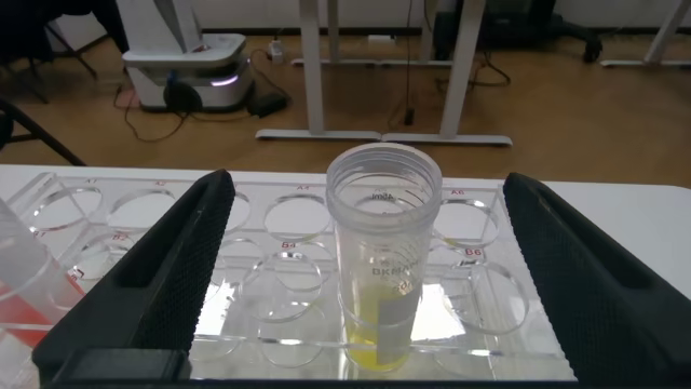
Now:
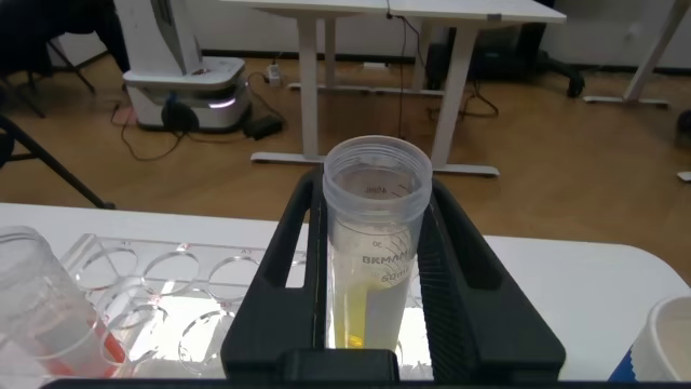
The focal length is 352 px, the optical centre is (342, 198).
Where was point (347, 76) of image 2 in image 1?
[351, 50]
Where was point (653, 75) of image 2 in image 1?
[676, 35]
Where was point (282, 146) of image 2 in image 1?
[287, 123]
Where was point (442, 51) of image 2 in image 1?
[449, 20]
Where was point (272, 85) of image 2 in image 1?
[275, 62]
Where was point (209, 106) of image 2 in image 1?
[212, 84]
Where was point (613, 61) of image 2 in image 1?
[633, 22]
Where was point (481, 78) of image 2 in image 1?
[491, 46]
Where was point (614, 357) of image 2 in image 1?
hidden
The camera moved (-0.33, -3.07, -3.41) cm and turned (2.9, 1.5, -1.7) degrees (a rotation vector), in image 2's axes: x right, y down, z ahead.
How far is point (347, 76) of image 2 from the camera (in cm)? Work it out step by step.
Same point in image 1: (351, 50)
Lens distortion: small
Corrected for the turn = (351, 50) rotated by (-2.9, -1.5, 1.7) degrees = (346, 71)
Shift in y = 71 - 76 = -5 px, too small to triangulate
Depth ~ 267.3 cm
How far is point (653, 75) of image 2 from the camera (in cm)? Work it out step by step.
Same point in image 1: (676, 35)
Lens distortion: small
Corrected for the turn = (676, 35) rotated by (-2.9, -1.5, 1.7) degrees = (656, 69)
Shift in y = 69 - 75 = -6 px, too small to triangulate
Depth ~ 285.9 cm
